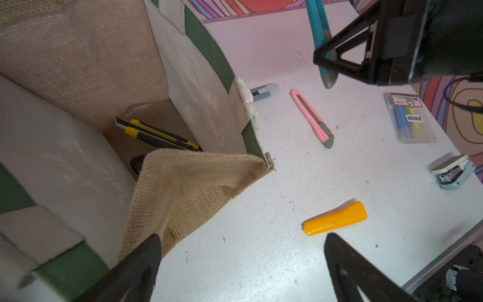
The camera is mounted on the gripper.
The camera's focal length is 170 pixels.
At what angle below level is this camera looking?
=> About 70 deg
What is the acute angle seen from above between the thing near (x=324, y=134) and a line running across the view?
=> About 62 deg
